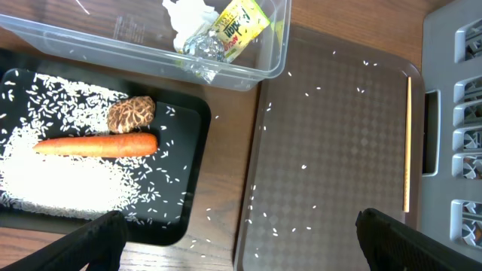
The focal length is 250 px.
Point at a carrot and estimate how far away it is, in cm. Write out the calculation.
Position in the image: (128, 145)
Edges: (94, 136), (95, 156)
Size in pixels = √((95 − 94)² + (156 − 136)²) = 20 px
Physical size ≈ 2.4 cm
Distance = focal length × physical size ÷ size in pixels = 250 × 2.4 ÷ 20 = 30.0 cm
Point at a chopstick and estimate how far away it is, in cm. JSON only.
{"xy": [409, 86], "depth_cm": 43.5}
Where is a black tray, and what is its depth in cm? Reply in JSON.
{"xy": [188, 125], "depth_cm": 34.0}
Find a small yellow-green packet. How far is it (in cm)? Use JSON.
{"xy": [242, 22], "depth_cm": 33.3}
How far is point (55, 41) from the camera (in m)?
0.262
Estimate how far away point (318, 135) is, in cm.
38.7
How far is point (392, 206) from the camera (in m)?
0.401
